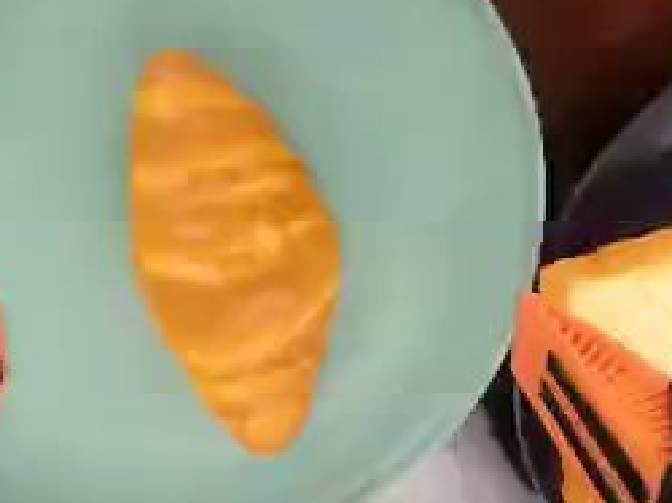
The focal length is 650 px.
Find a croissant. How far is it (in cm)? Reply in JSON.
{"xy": [235, 240], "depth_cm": 19.5}
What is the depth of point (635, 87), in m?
0.26
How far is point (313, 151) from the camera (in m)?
0.24
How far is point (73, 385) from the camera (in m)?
0.23
